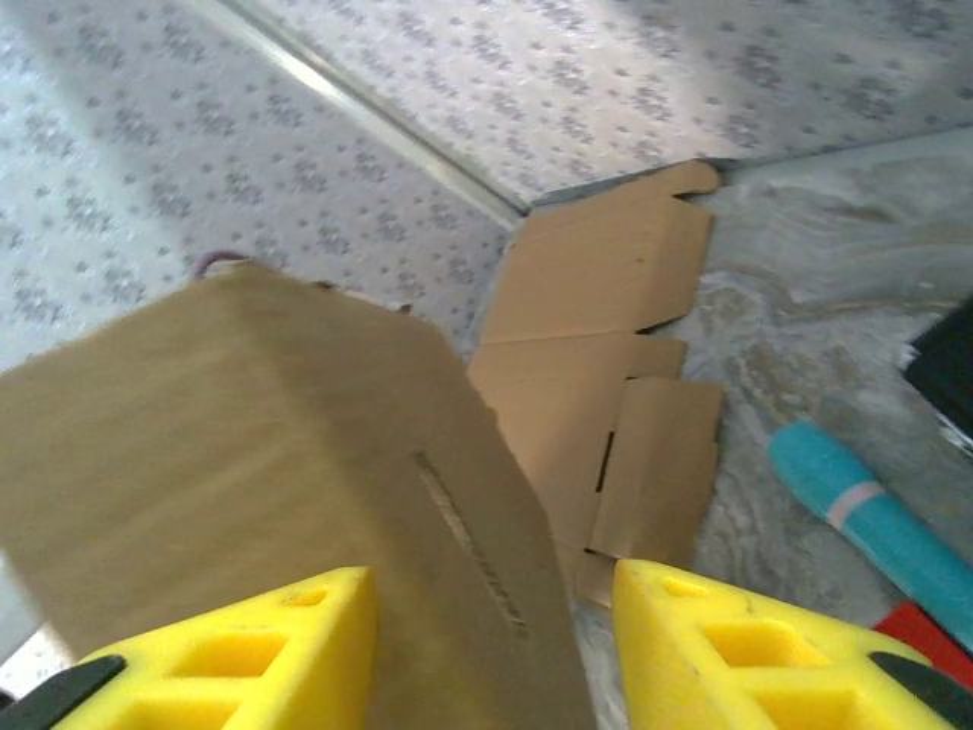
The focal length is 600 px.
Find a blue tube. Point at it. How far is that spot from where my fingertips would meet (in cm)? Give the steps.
Where the fingertips would meet: pixel (495, 590), depth ≈ 9.3 cm
Blue tube: pixel (818, 470), depth ≈ 36.4 cm
Ahead = object depth − fingertip depth = 36.4 − 9.3 = 27.1 cm
Right of the fingertips ≈ 20.3 cm
Down from the fingertips ≈ 2.9 cm
Total distance = √(ahead² + right² + down²) = √(27.1² + 20.3² + 2.9²) = 34.0 cm
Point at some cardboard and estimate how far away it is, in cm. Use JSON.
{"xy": [610, 437], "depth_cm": 55.4}
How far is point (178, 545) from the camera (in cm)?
9.6
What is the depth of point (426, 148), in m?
0.851
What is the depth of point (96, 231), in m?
0.679
